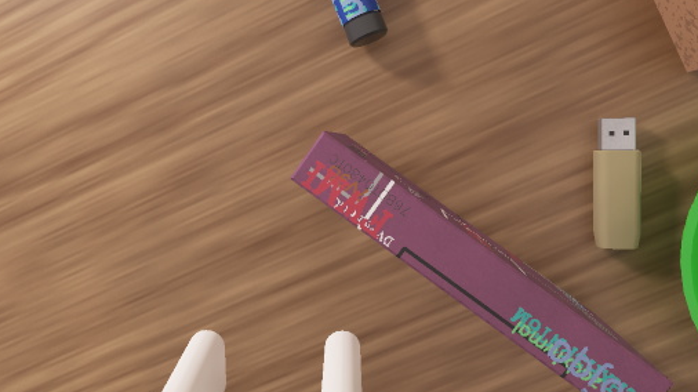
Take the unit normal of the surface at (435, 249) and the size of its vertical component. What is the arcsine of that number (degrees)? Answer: About 90°
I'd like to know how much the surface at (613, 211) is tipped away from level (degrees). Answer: About 2°
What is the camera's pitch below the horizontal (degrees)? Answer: About 82°
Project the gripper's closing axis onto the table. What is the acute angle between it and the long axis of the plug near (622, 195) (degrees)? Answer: About 89°
